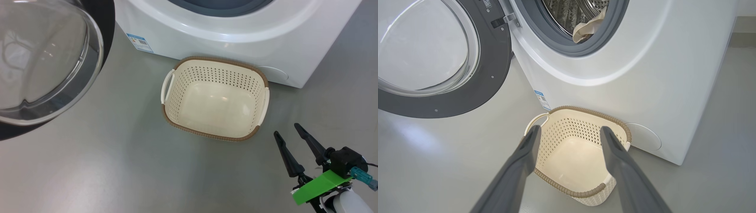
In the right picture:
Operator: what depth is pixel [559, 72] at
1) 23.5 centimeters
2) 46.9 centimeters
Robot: 2)
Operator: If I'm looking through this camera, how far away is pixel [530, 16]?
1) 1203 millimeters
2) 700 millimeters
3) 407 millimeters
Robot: 3)
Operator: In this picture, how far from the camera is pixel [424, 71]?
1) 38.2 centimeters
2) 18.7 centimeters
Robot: 1)
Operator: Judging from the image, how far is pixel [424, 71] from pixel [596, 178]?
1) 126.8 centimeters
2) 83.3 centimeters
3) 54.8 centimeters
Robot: 3)
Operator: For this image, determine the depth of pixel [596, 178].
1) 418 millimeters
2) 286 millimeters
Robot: 1)
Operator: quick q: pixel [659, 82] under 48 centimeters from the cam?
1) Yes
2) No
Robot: 1)
